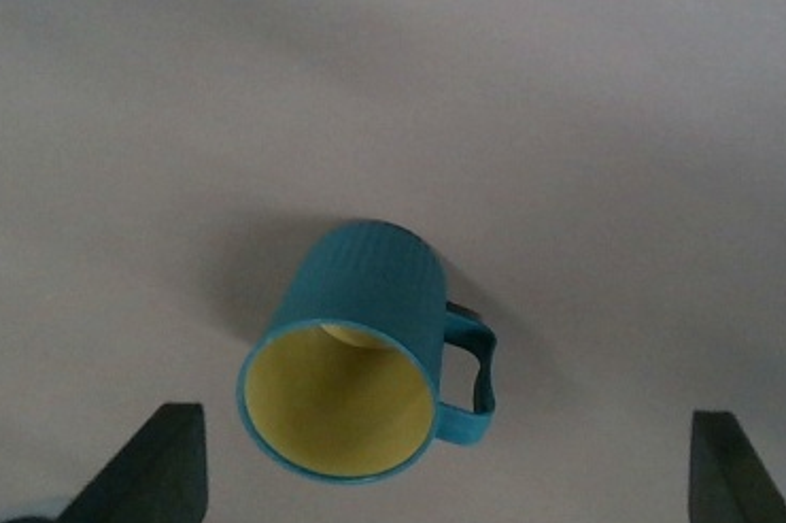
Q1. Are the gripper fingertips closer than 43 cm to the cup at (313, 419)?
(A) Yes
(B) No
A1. A

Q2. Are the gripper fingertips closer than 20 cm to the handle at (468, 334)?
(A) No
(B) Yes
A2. A

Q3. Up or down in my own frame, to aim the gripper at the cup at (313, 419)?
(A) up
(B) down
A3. B

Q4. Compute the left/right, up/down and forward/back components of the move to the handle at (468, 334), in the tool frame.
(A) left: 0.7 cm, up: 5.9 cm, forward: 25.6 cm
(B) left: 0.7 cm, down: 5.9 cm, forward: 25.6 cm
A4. B

